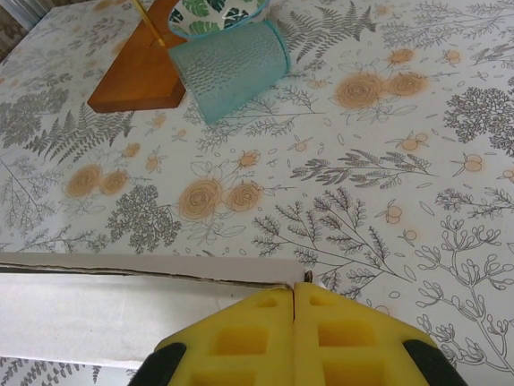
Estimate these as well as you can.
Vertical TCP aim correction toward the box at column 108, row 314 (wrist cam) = down
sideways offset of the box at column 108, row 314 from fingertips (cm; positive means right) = -5.7
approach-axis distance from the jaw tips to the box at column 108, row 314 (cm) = 1.0
